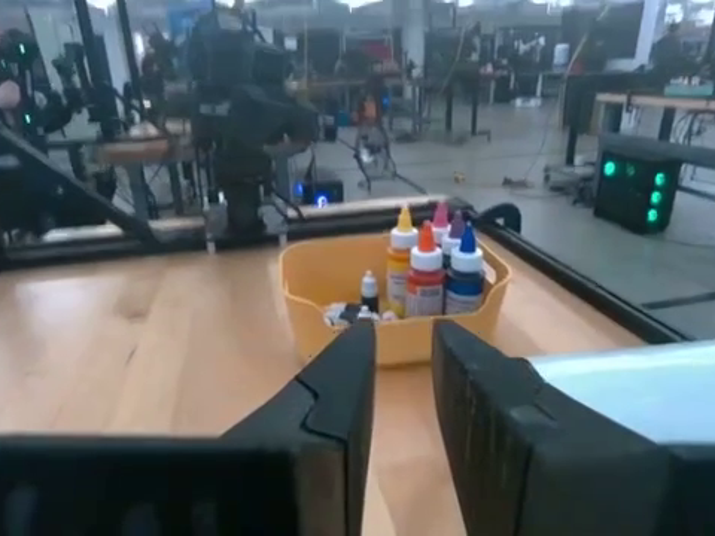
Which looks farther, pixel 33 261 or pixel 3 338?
pixel 33 261

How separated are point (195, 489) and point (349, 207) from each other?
83.3cm

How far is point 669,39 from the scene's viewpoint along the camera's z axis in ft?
10.537

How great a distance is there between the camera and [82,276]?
64.2 cm

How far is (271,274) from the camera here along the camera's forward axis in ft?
2.023

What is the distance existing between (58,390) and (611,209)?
3.962 metres

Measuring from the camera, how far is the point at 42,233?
705 millimetres

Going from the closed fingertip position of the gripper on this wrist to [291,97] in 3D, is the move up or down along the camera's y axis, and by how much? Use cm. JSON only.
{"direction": "up", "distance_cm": 21.7}

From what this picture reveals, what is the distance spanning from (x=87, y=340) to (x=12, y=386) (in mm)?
79

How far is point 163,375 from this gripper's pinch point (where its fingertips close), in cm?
36.4

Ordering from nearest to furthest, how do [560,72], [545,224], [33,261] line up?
[33,261] < [545,224] < [560,72]

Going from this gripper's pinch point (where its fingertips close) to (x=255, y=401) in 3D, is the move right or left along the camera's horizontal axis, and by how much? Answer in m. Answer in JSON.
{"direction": "left", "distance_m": 0.092}

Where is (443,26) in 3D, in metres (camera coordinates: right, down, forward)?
(0.752, -2.126, 4.222)

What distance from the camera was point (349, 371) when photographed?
0.250 ft

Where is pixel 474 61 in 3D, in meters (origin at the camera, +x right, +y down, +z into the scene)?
(1.060, -1.870, 4.359)

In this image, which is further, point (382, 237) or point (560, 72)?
point (560, 72)

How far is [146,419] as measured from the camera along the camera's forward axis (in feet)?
1.198

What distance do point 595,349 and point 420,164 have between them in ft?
13.642

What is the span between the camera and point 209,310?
53.3 cm

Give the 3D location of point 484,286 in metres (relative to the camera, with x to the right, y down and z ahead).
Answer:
(0.110, 0.016, 0.418)

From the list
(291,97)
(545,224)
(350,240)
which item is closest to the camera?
(350,240)

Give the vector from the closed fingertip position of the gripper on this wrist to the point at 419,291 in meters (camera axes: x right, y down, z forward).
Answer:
(0.043, 0.001, 0.311)

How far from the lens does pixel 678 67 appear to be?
3.229 m

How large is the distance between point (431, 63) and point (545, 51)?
1033 millimetres

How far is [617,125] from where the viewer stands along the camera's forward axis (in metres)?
3.948

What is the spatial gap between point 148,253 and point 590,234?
3.408 meters

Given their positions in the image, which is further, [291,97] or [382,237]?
[291,97]
